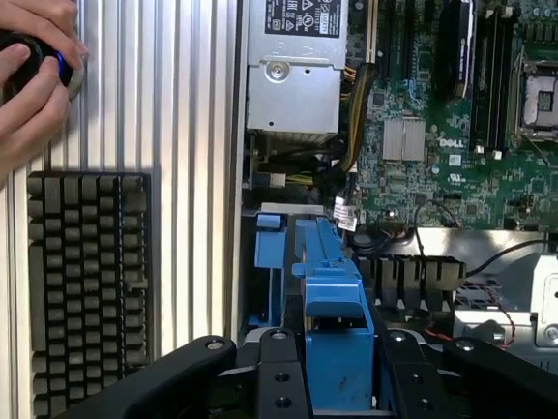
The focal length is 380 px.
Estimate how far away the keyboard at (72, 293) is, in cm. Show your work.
Real size ≈ 12.2 cm
Edge pixels: (30, 295), (149, 292)
Size in the image = √((149 - 30)² + (295 - 292)²) = 119 px
Distance from the camera = focal length × real size / size in the image = 380 × 12.2 / 119 = 39.0 cm
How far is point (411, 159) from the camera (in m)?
0.404
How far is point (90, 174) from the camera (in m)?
0.405
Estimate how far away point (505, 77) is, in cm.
40.3
